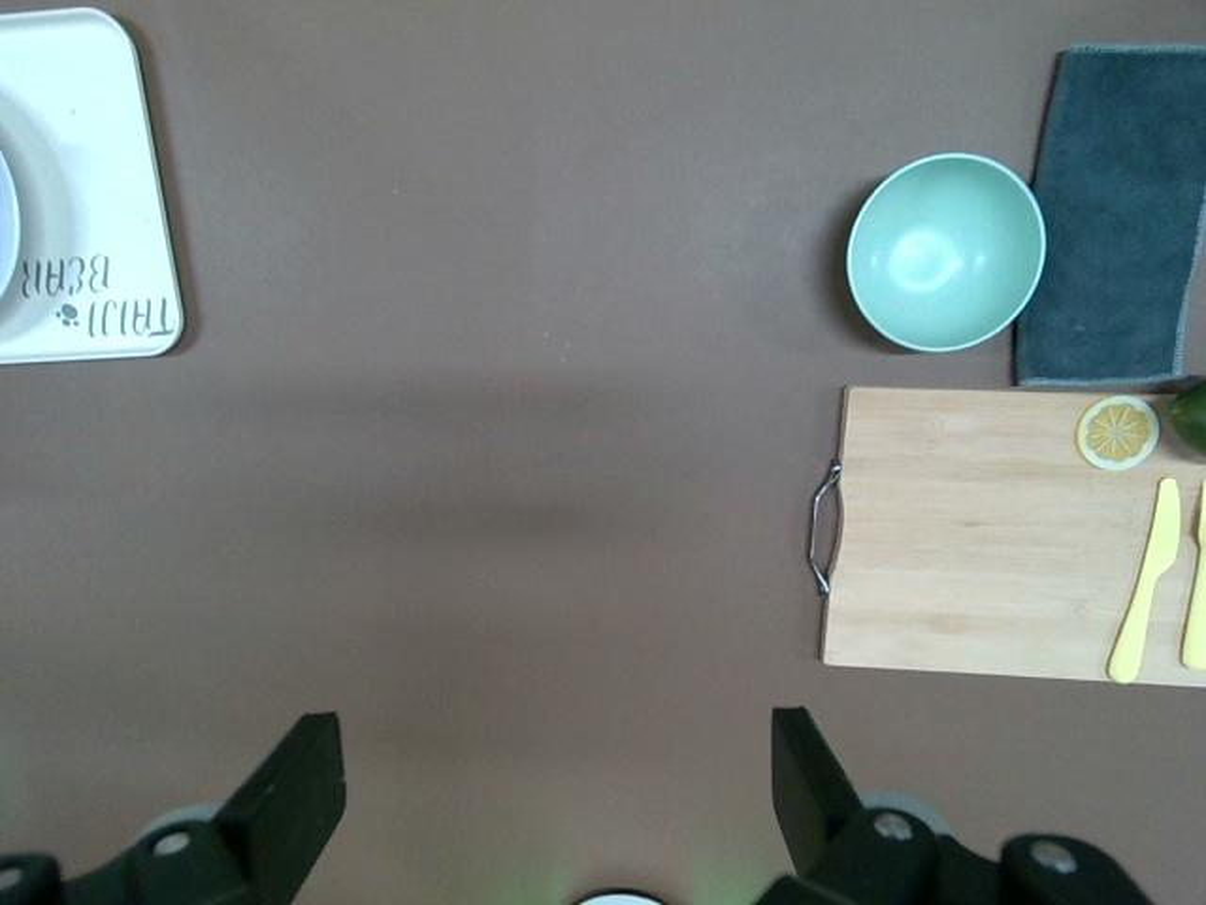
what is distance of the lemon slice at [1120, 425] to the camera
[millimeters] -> The lemon slice at [1120, 425] sits about 553 millimeters away.
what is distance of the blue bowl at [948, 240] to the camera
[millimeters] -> The blue bowl at [948, 240] sits about 535 millimeters away.
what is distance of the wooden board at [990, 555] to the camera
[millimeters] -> The wooden board at [990, 555] sits about 585 millimeters away.
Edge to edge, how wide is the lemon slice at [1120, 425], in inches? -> That'd be about 2.3 inches.
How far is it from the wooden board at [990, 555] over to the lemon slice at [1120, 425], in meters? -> Straight line: 0.137 meters.
